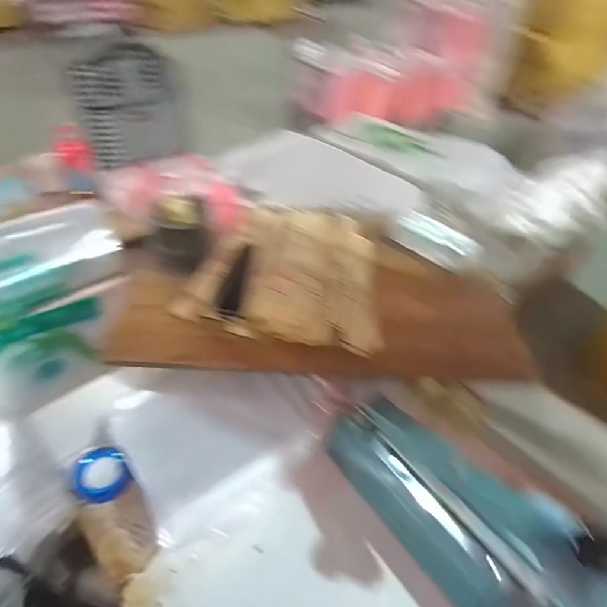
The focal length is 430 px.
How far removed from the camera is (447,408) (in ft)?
2.02

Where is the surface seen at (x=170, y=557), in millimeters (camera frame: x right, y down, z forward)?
(-158, 301, 492)

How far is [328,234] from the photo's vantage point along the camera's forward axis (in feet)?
2.33

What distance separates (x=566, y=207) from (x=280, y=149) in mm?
963

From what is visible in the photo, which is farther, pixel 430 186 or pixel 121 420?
pixel 430 186

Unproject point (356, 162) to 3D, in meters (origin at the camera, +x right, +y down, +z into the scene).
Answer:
(0.191, -0.523, 1.605)

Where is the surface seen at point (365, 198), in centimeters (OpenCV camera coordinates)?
(21.9, -37.6, 155.3)

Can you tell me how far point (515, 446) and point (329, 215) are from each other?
1.485 feet

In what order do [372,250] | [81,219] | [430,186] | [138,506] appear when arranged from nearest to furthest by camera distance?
1. [138,506]
2. [372,250]
3. [81,219]
4. [430,186]

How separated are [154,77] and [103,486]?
104.9 cm

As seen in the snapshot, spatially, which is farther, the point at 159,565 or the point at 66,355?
the point at 66,355

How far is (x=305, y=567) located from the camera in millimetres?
507

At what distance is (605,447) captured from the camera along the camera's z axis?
0.51m

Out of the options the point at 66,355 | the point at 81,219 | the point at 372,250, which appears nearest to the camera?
the point at 372,250

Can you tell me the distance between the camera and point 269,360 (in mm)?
597

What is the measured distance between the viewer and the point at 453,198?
1.58m

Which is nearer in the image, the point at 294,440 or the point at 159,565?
the point at 159,565

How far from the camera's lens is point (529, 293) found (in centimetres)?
161.0

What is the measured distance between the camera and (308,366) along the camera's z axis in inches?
23.69

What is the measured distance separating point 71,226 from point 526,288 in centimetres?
150.3

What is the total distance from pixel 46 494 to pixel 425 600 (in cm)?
56.7

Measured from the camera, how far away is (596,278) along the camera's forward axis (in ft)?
5.49

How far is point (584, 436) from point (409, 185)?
3.985 ft
